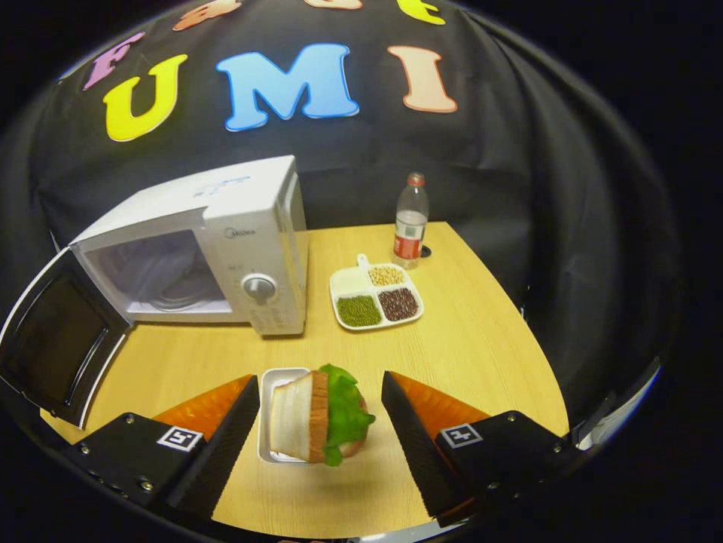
Query: Less than 200 mm from the camera: is that where the spot at (267,359) is?
Result: no
Query: Tell me the distance from the viewpoint to the spot at (184,280). Answer in mm.
Result: 416 mm
Query: Find the depth of the spot at (225,126). Answer in mm.
Result: 438 mm
Query: Which one is closer up, the spot at (293,346) or the spot at (295,186)?
Result: the spot at (293,346)
Query: Order the spot at (489,224) and the spot at (484,381) by distance to the camera: which is closest?
Result: the spot at (484,381)
